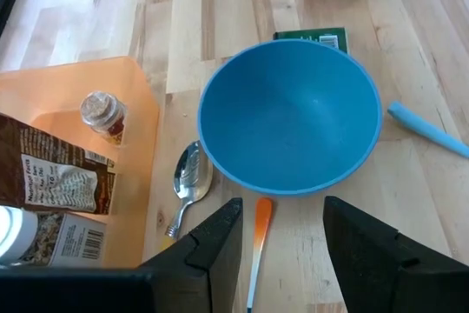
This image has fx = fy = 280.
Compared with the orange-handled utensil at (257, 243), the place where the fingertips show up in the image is higher.
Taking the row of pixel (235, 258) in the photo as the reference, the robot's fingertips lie above it.
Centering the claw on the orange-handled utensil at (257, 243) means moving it 1.1 cm to the left and 10.4 cm down.
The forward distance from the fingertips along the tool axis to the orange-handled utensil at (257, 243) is 11.7 cm.
